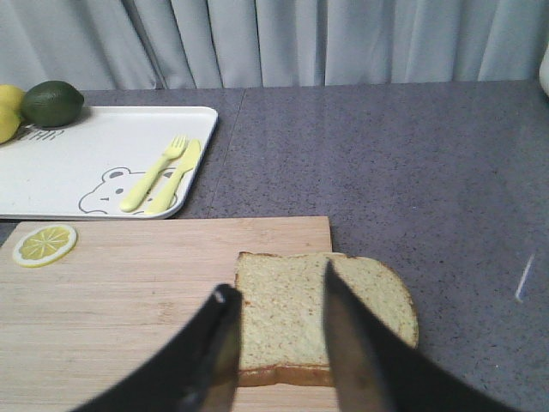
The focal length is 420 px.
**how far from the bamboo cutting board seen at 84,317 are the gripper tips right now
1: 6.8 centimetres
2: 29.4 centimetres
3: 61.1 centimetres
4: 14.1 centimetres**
2

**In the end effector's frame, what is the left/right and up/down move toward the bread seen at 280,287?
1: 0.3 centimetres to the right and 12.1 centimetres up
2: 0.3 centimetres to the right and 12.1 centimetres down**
2

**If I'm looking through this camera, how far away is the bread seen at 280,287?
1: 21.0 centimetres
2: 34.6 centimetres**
2

